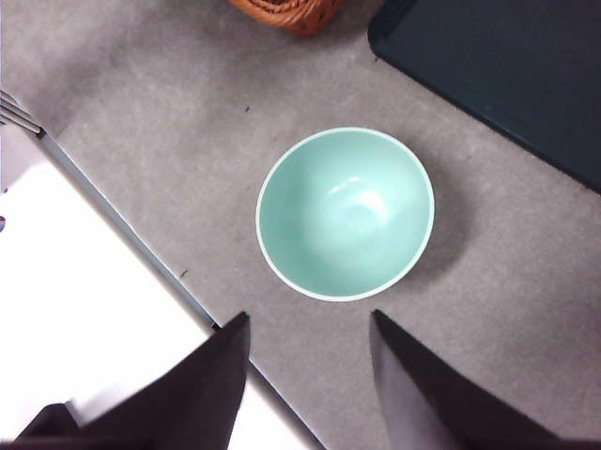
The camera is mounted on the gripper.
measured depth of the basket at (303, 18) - 33.3 centimetres
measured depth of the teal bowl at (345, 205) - 33.4 centimetres
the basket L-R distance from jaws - left: 0.4 centimetres
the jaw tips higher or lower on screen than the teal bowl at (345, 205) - lower
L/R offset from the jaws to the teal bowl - right: 2.9 centimetres
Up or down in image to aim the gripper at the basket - up
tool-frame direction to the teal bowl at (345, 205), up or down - down
